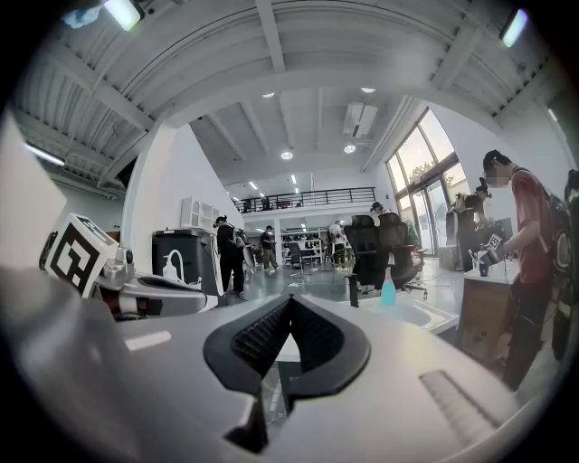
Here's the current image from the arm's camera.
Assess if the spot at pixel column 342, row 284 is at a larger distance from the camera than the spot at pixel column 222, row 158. No.
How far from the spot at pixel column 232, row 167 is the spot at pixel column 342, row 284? Approx. 7.59m.
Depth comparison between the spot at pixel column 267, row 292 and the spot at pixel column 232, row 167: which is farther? The spot at pixel column 232, row 167.
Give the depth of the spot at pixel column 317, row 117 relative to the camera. Approx. 4.54m.
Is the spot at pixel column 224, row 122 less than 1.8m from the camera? No.
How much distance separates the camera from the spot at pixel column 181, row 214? Approx. 2.25m.
